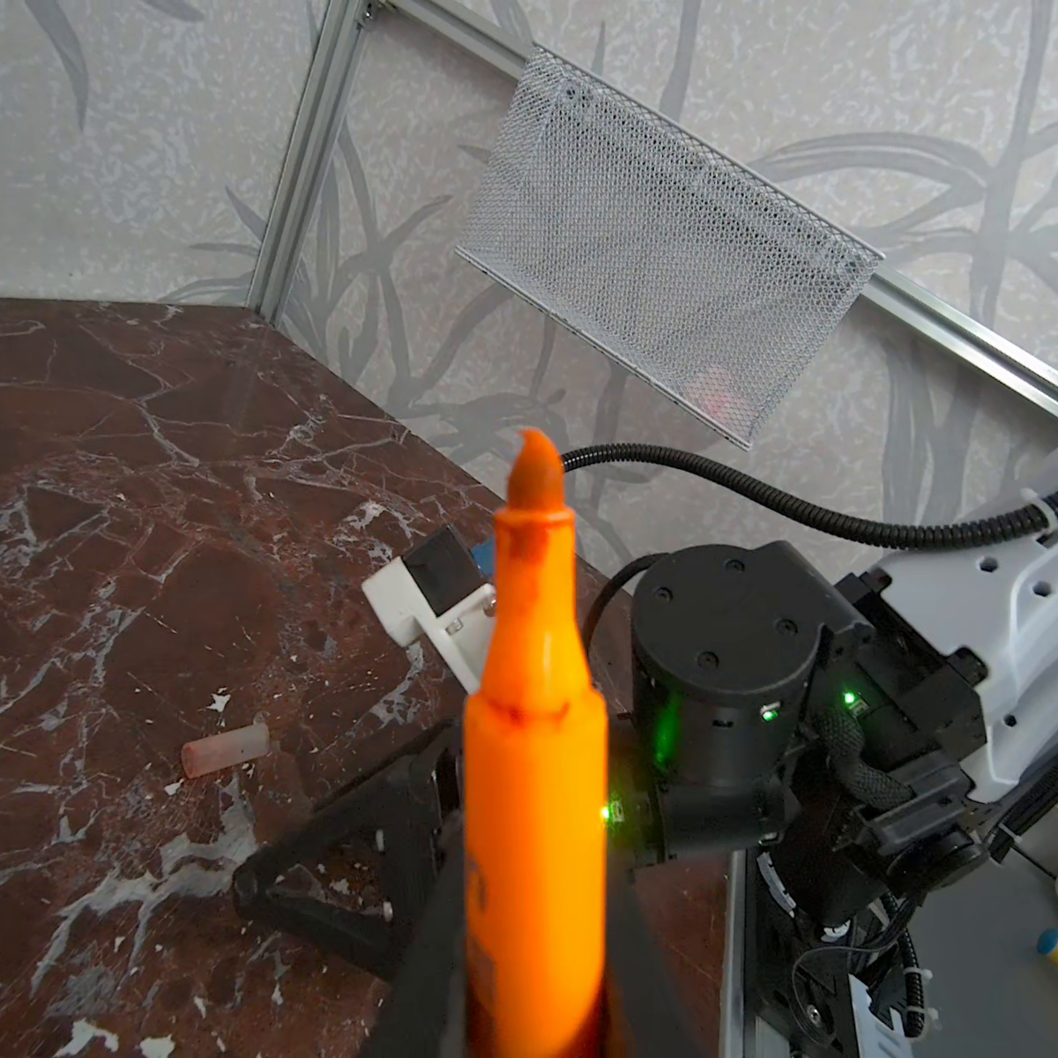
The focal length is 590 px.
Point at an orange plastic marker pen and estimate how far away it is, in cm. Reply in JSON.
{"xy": [537, 707], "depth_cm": 5.7}
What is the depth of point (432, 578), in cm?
24.7
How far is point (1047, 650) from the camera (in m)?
0.244
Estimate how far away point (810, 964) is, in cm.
6.9
